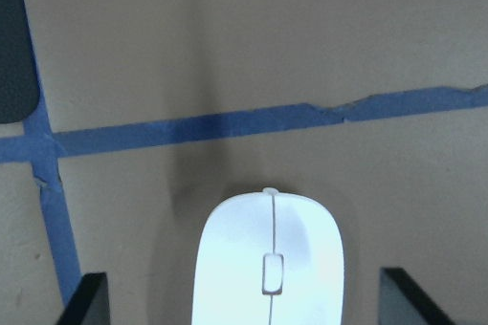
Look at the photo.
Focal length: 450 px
Operator: How far do I need to slide sideways to line up with the mouse near [268, 286]? No need to be exact. Spell it out.
Robot: One centimetre right.
Operator: From the camera, how far is the mouse near [268, 286]? No need to be exact. Spell it out.
Robot: Sixteen centimetres.
